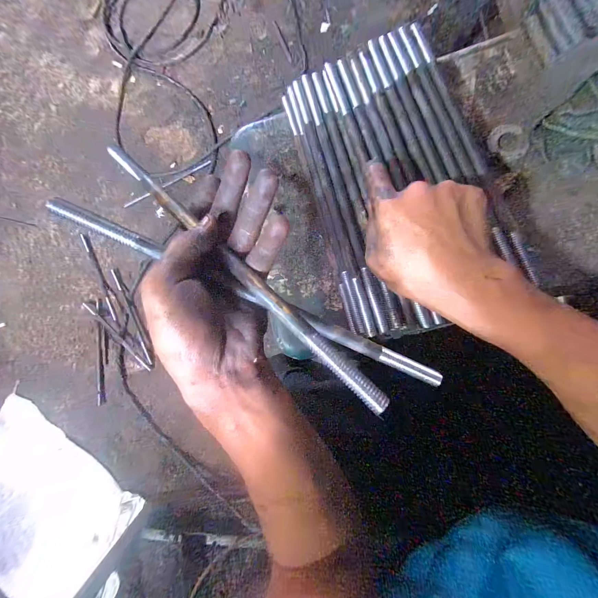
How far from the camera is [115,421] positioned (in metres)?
0.752

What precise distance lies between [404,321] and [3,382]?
4.130 ft

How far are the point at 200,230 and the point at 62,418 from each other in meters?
0.939

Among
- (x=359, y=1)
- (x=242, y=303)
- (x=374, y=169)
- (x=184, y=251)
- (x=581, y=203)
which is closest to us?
(x=184, y=251)

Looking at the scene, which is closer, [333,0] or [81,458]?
[333,0]

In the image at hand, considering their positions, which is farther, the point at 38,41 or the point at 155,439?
the point at 38,41

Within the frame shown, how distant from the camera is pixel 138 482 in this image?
71.0cm

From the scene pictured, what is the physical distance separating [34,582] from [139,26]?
1.812 meters

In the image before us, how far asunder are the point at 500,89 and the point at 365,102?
0.173 meters

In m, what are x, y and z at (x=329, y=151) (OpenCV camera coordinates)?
(0.033, -0.164, 0.296)

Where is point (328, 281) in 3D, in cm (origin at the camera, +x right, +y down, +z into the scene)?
(3.4, -2.0, 30.7)

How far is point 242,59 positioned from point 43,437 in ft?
4.414

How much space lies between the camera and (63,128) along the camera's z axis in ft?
2.938

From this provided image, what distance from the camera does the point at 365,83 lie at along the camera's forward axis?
289 millimetres

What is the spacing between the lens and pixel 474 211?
0.196 metres

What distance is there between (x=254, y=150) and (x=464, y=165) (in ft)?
0.797

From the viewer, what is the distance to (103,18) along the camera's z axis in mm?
927

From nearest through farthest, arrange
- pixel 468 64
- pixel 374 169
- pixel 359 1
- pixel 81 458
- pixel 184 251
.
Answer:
pixel 184 251 < pixel 374 169 < pixel 468 64 < pixel 359 1 < pixel 81 458

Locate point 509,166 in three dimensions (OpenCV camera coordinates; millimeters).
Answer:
(238, -150, 301)

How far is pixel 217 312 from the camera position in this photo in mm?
170

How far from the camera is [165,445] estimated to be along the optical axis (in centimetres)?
72.7

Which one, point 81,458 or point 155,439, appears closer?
point 155,439

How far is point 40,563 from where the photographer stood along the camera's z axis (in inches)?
33.11
